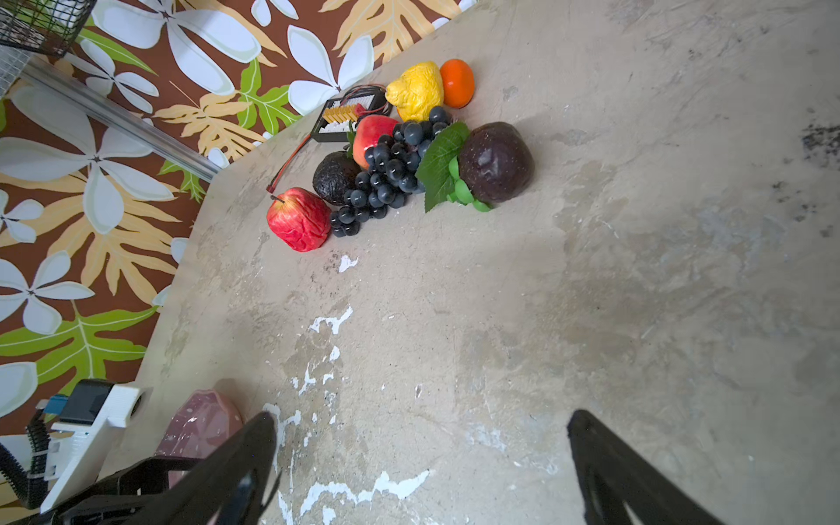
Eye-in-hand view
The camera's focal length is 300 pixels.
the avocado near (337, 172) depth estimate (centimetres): 34.1
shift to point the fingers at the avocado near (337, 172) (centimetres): left: 9.6; up: 2.3
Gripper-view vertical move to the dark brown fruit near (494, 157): up
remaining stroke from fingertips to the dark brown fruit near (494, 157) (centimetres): 16.5
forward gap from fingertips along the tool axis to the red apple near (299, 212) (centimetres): 26.7
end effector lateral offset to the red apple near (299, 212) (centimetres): left: 14.1
